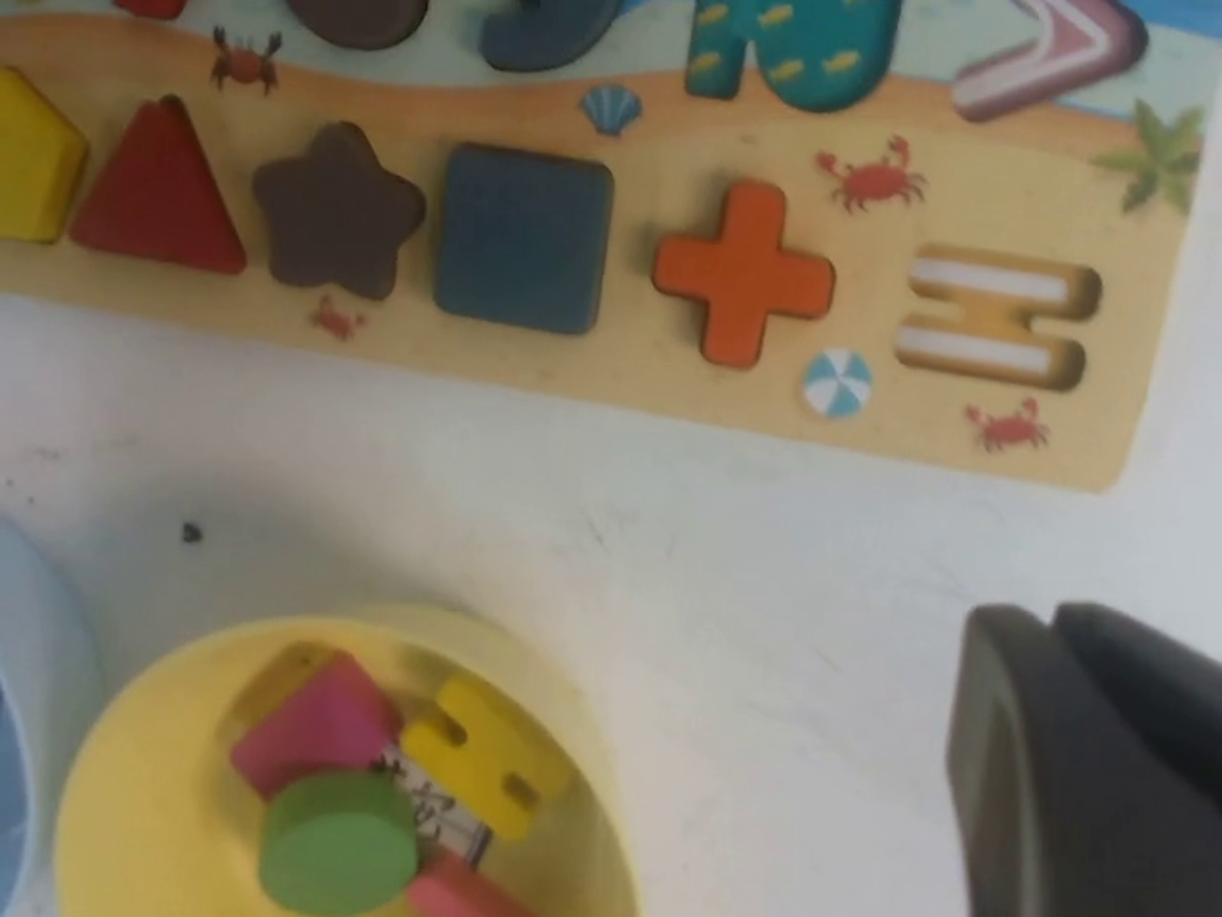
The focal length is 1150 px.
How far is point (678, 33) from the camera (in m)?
0.231
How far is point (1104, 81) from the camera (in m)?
0.219
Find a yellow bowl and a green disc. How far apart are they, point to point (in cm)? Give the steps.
Yellow bowl: pixel (159, 820), depth ≈ 25.2 cm
Green disc: pixel (340, 854), depth ≈ 24.9 cm
Difference in the image plane ≈ 4.0 cm
Depth difference = 25.2 − 24.9 = 0.3 cm
Straight-line distance = √(difference in the image plane² + depth difference²) = √(4.0² + 0.3²) = 4.0 cm
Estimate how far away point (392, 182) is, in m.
0.245
